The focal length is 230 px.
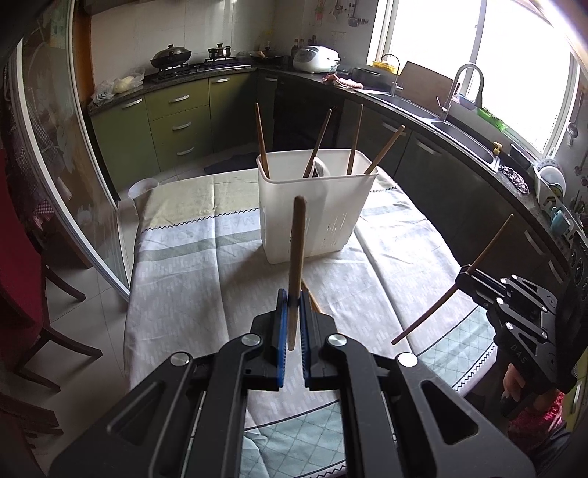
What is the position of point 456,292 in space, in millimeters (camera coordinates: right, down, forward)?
(311, 98, 338)

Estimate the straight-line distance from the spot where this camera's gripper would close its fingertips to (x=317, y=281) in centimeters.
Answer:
21.2

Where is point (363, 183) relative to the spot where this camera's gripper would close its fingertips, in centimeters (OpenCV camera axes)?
(8.7, -10.5, 13.1)

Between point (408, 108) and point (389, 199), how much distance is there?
994mm

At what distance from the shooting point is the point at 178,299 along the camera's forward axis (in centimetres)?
29.3

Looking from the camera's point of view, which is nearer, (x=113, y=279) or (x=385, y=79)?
(x=113, y=279)

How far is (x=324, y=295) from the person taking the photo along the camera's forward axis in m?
0.32

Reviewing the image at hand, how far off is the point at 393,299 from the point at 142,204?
54.3 centimetres

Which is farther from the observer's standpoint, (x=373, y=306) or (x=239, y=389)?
(x=373, y=306)

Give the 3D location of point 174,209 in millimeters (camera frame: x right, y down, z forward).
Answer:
(-236, -64, 407)

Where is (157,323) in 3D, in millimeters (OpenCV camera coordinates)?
(-190, 117, 264)

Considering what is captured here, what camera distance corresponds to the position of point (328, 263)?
36.0 cm

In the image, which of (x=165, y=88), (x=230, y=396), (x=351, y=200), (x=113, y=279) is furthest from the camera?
(x=165, y=88)

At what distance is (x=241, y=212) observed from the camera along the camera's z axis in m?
0.42

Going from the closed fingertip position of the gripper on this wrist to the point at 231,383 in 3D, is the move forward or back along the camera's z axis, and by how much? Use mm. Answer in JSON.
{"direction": "back", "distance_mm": 73}

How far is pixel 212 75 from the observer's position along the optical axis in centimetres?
121.7

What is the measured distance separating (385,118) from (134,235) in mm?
1605

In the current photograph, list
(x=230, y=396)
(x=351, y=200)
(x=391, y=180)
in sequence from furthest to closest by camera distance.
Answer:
(x=391, y=180)
(x=351, y=200)
(x=230, y=396)

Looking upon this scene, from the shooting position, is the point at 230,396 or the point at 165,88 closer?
the point at 230,396

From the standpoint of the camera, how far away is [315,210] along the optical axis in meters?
0.28

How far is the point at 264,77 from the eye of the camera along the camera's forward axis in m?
1.35

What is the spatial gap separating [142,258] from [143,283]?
1.95 inches

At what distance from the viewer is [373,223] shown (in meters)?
0.43

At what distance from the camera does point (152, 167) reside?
143.7 centimetres

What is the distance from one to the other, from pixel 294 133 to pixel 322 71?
51.6cm

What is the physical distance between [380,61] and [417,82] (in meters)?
0.38

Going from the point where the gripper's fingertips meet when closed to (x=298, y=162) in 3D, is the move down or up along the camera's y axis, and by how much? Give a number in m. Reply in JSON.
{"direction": "up", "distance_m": 0.137}
